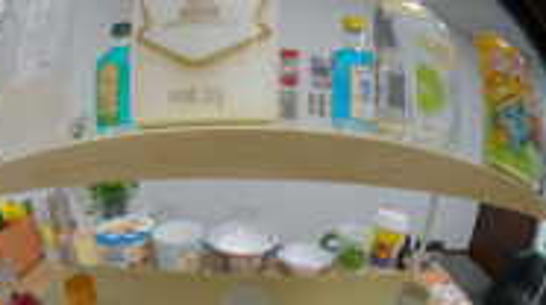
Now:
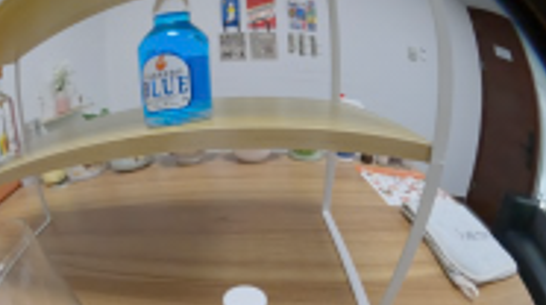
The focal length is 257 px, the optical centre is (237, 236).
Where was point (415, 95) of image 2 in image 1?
hidden
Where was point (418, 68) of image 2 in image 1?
hidden
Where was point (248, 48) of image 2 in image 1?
hidden
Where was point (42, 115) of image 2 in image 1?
hidden
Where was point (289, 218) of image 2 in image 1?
out of view
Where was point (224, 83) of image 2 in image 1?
hidden
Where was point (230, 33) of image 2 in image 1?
hidden
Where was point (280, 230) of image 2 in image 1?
out of view
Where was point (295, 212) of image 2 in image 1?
out of view
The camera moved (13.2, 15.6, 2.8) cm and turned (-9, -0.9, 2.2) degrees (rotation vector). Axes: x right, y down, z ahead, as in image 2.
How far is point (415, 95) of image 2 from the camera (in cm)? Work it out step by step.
Same point in image 1: hidden, so can't triangulate
Depth ≈ 147.7 cm
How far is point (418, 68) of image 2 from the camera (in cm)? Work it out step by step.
Same point in image 1: hidden, so can't triangulate
Depth ≈ 132.8 cm
